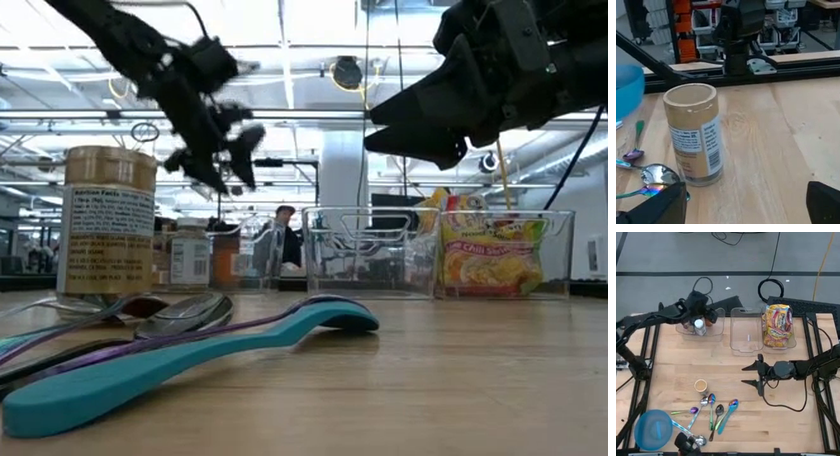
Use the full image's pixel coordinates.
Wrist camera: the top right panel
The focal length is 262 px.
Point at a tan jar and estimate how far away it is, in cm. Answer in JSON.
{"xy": [693, 133], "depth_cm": 27.2}
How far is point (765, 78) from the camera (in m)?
0.56
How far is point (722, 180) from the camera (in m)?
0.33
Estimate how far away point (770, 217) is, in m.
0.27
